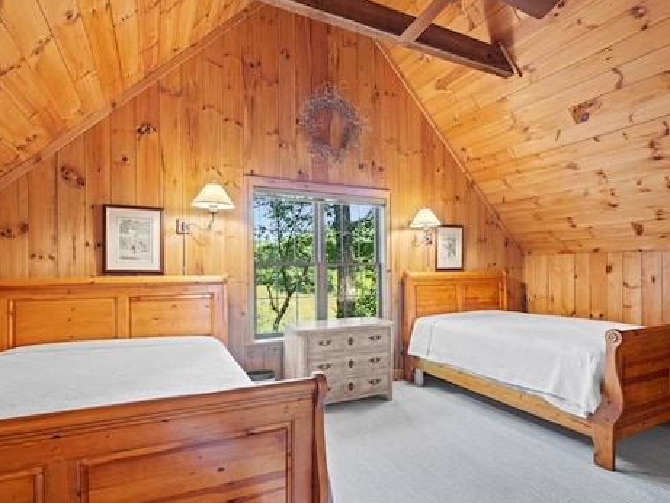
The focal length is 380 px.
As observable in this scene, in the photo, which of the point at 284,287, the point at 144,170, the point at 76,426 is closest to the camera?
the point at 76,426

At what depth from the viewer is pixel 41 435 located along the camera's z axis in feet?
3.26

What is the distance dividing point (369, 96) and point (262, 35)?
1.20m

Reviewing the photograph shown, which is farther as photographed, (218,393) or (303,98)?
(303,98)

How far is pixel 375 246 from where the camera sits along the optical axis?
165 inches

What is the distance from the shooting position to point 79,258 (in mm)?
2918

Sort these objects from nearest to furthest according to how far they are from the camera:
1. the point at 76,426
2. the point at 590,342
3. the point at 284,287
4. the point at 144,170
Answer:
1. the point at 76,426
2. the point at 590,342
3. the point at 144,170
4. the point at 284,287

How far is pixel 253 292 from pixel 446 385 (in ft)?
7.11

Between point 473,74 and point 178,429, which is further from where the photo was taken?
point 473,74

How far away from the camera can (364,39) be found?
13.6 ft

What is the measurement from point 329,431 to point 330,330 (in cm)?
80

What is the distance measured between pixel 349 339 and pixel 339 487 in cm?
137

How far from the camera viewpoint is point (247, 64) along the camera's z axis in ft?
11.8

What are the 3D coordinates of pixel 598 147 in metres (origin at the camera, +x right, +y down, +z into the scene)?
(2.28, -0.89, 3.31)

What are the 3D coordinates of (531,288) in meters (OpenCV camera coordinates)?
(2.56, 0.49, 4.89)

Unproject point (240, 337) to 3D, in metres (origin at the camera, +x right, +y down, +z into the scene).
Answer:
(-0.84, 0.78, 3.41)

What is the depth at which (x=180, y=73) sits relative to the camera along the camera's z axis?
3339 mm

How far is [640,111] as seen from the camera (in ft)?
9.46

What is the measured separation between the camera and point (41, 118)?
95.0 inches

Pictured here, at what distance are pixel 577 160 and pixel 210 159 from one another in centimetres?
332

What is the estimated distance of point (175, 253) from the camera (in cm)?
322

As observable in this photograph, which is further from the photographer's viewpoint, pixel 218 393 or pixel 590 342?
pixel 590 342

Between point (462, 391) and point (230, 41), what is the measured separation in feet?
12.8
